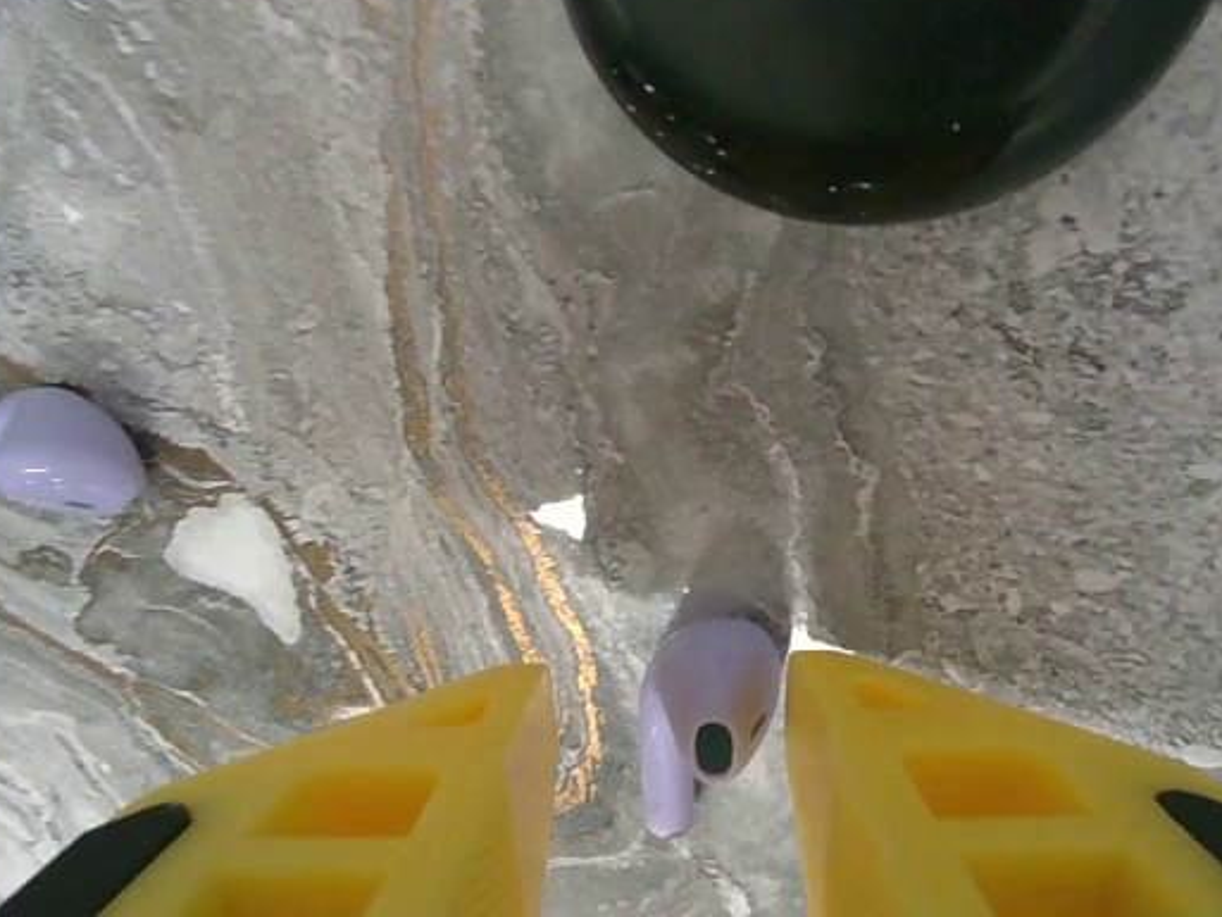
I'm about to grab the white fleck at (222, 546). How wide is it (millimeters)? Roughly is fine.
17
